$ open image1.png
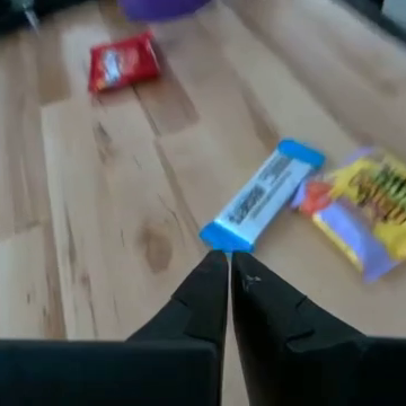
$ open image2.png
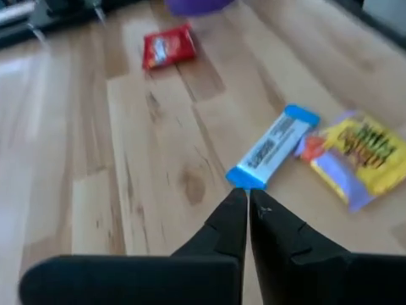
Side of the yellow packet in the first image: right.
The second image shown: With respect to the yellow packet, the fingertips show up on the left side of the frame.
